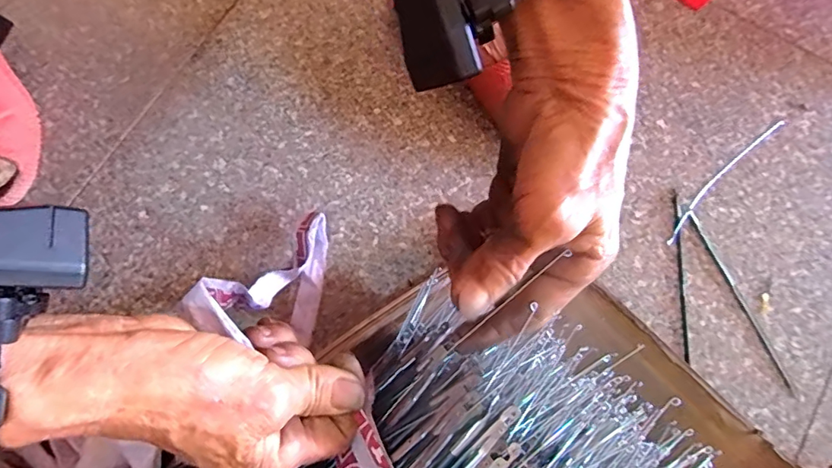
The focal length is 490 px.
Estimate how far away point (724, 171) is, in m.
0.433
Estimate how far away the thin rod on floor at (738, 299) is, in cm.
41.1
